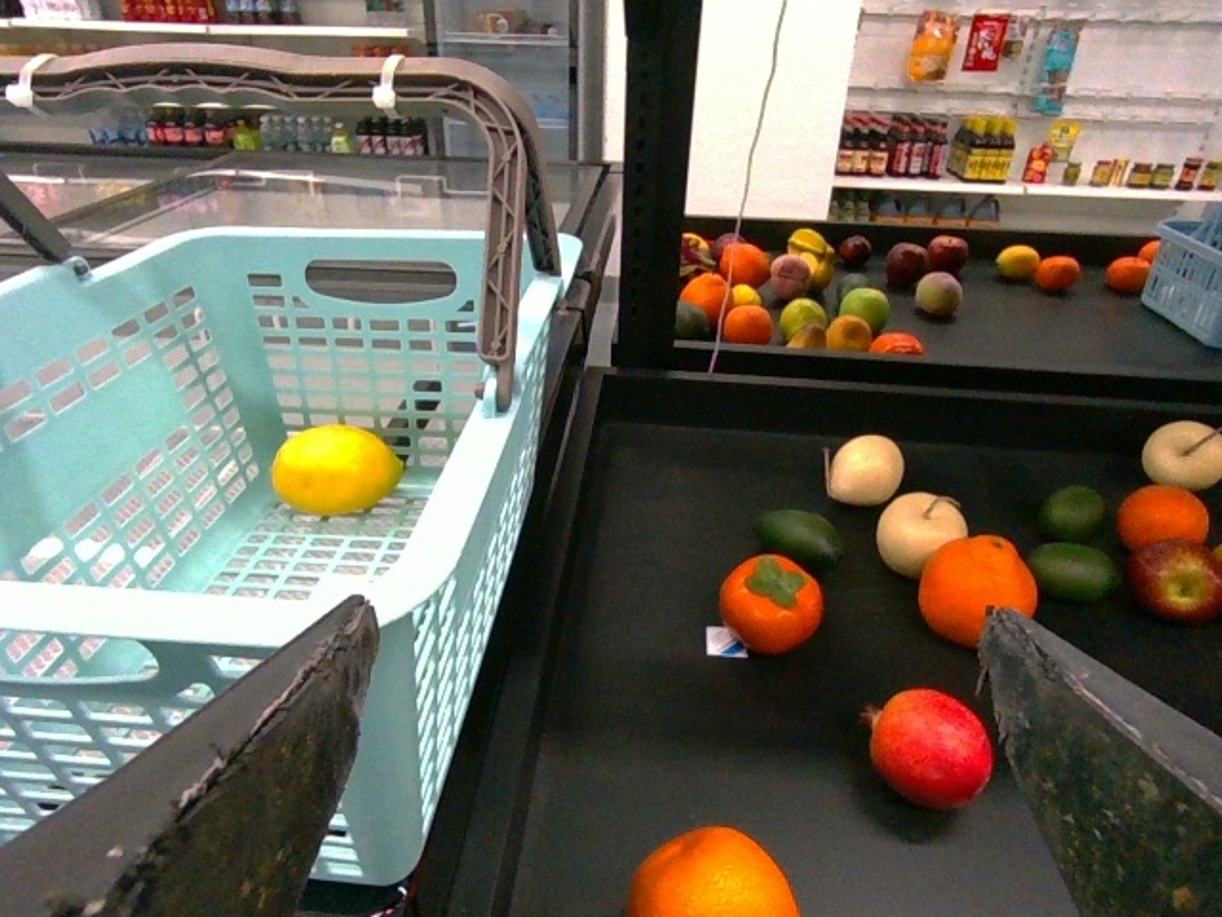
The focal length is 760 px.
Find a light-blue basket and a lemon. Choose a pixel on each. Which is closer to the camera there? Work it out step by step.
Light-blue basket: pixel (115, 633), depth: about 18.6 cm
Lemon: pixel (338, 469), depth: about 50.9 cm
Comparison: 18.6 < 50.9
Answer: light-blue basket
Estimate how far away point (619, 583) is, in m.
0.731
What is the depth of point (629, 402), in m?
0.987
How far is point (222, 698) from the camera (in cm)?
7.3
